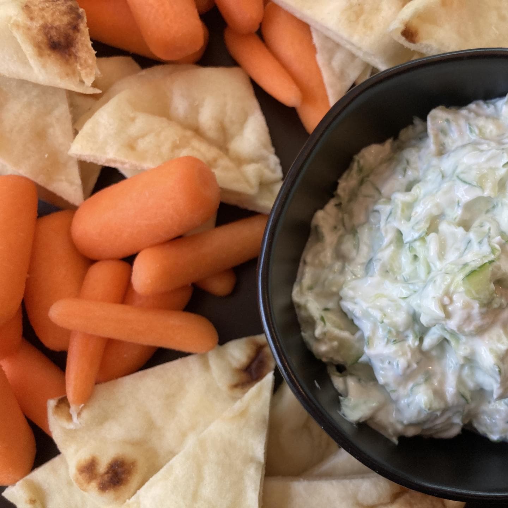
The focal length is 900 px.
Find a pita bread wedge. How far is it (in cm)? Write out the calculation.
Position in the image: (189, 130)
Endpoints: (92, 116), (273, 150)
Size in the image = sqrt((273 - 92)^2 + (150 - 116)^2) = 184 px
True size: about 6.3 cm
Distance from the camera = focal length * true size / size in the image = 900 * 6.3 / 184 = 30.8 cm
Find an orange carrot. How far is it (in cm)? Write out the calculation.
Position in the image: (137, 324)
Endpoints: (49, 310), (217, 337)
Size in the image = sqrt((217 - 49)^2 + (337 - 310)^2) = 170 px
True size: about 5.7 cm
Distance from the camera = focal length * true size / size in the image = 900 * 5.7 / 170 = 30.2 cm
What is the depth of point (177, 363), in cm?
30.9
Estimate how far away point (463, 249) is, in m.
0.250
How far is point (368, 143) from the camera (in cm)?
28.7
